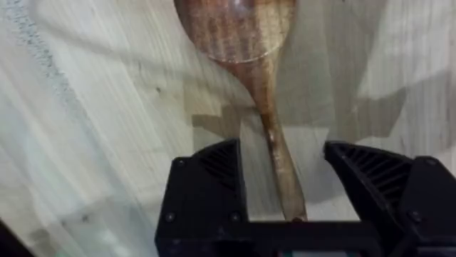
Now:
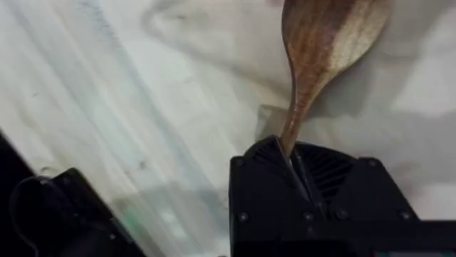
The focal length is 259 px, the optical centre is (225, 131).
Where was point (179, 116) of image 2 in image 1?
[141, 181]
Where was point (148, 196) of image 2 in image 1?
[87, 246]
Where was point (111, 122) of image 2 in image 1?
[50, 172]
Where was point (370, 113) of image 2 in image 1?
[329, 210]
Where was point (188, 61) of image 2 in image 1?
[163, 133]
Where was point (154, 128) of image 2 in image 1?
[107, 186]
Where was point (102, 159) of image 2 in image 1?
[31, 206]
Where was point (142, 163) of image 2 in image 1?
[86, 217]
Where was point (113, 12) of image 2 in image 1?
[74, 61]
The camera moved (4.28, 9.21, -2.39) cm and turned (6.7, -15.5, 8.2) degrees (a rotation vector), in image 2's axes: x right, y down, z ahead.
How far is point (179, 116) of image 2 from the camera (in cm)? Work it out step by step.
In image 1: (141, 181)
Lens distortion: small
With the camera's turn undone = (141, 181) rotated by (-6.7, 15.5, -8.2) degrees = (222, 217)
Disparity in y = 217 - 116 = 101 px
Pixels from centre = 217 - 131 = 86 px
Depth = (focal length × move down - pixels from centre × move ahead) / disparity = (259 × 9.21 - 86 × (-2.39)) / 101 = (2385.39 - (-205.54)) / 101 = 2590.93 / 101 = 25.7 cm
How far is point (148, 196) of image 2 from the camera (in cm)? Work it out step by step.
In image 1: (87, 246)
Lens distortion: small
With the camera's turn undone = (87, 246) rotated by (-6.7, 15.5, -8.2) degrees = (180, 285)
Disparity in y = 285 - 196 = 89 px
Pixels from centre = 285 - 131 = 154 px
Depth = (focal length × move down - pixels from centre × move ahead) / disparity = (259 × 9.21 - 154 × (-2.39)) / 89 = (2385.39 - (-368.06)) / 89 = 2753.45 / 89 = 30.9 cm
